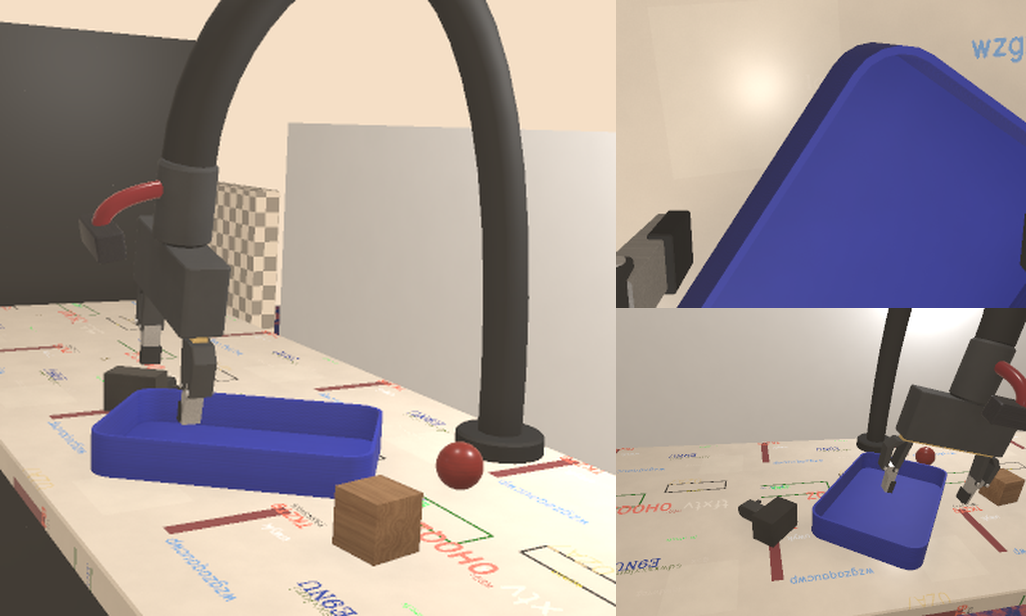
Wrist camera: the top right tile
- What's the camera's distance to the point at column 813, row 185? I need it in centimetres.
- Its depth is about 21.9 cm.
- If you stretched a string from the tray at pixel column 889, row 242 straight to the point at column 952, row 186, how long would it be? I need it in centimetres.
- Just about 4.5 cm.
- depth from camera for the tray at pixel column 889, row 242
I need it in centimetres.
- I'd estimate 23.7 cm.
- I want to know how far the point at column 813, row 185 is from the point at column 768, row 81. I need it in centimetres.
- Estimated: 5.6 cm.
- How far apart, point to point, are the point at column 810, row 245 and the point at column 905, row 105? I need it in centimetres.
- About 8.7 cm apart.
